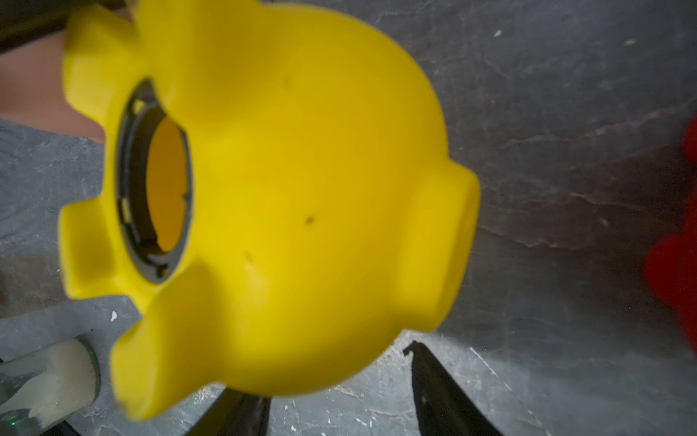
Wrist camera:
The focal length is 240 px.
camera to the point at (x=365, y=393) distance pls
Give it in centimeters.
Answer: 13.9 centimeters
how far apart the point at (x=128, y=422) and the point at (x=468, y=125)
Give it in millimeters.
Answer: 348 millimeters
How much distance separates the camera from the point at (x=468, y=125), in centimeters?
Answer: 11.6 centimeters
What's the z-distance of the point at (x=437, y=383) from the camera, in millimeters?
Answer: 71 millimeters
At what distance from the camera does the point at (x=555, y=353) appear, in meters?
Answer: 0.107 meters
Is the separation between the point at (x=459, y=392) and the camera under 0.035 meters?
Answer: nope
